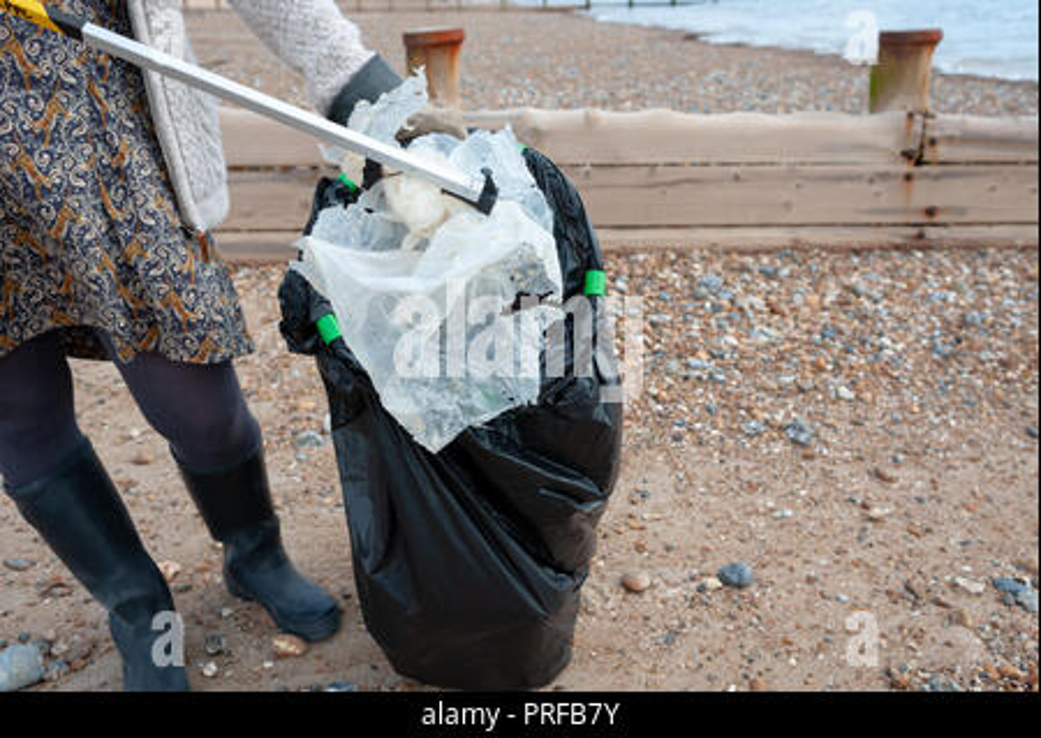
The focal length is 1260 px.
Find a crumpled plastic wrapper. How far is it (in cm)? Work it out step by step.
Position in the image: (440, 281)
Edges: (412, 77), (459, 433)
Span in pixels = sqrt((459 - 412)**2 + (433 - 77)**2) = 359 px
Physical span ~ 46.2 cm
Depth = focal length * physical span / span in pixels = 1260 * 46.2 / 359 = 162.2 cm
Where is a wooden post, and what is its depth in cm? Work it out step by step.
Position in the image: (903, 70)
Edges: (889, 109), (917, 31)
Span in pixels = sqrt((917 - 889)**2 + (109 - 31)**2) = 83 px
Physical span ~ 21.6 cm
Depth = focal length * physical span / span in pixels = 1260 * 21.6 / 83 = 327.9 cm
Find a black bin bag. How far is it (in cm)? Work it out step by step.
Position in the image: (475, 496)
Edges: (470, 685), (526, 153)
Span in pixels = sqrt((526 - 470)**2 + (685 - 153)**2) = 535 px
Physical span ~ 72.5 cm
Depth = focal length * physical span / span in pixels = 1260 * 72.5 / 535 = 170.7 cm
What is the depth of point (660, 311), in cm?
308.0
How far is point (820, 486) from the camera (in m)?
2.434
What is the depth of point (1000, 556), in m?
2.243
